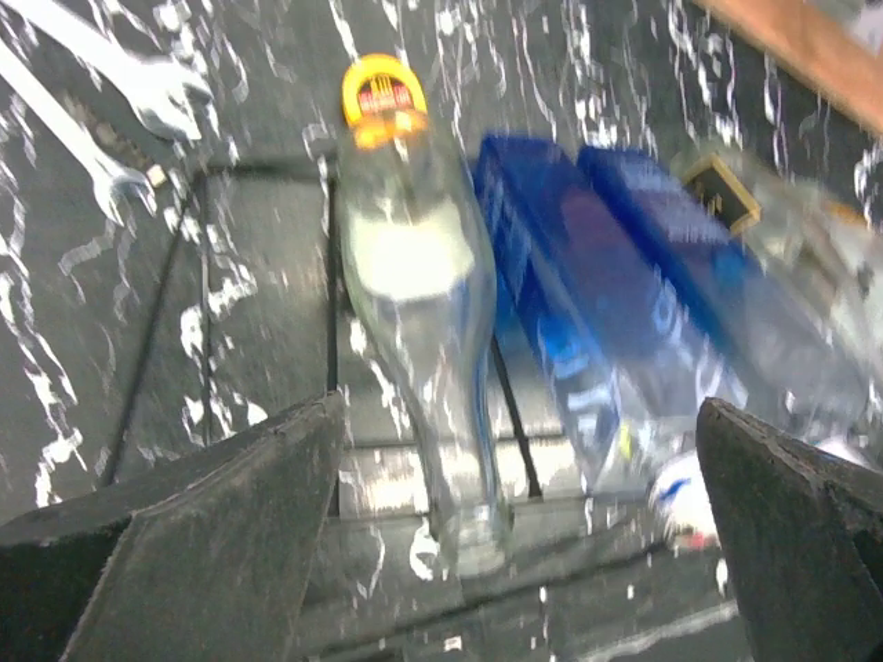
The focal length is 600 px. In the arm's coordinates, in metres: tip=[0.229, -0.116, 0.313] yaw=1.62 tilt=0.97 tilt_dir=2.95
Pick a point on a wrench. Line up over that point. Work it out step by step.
Wrench: pixel (117, 179)
Where the gripper would land: (428, 390)
Error right in the image ~ -0.170 m
Error up in the image ~ 0.130 m
Image right, in the arm's axes = (cos(yaw), sin(yaw)) = (cos(1.62), sin(1.62)) = (-0.049, 0.999)
Image up, in the arm's axes = (-sin(yaw), cos(yaw)) = (-0.999, -0.049)
Move = error right * image right + error up * image up = -0.170 * (-0.049, 0.999) + 0.130 * (-0.999, -0.049) = (-0.122, -0.176) m
Goal = tip + move = (0.229, -0.116) + (-0.122, -0.176) = (0.107, -0.292) m
Distance to move = sqrt((-0.122)**2 + (-0.176)**2) = 0.214 m
Already lined up (within 0.02 m)? 0.214 >= 0.02, so no
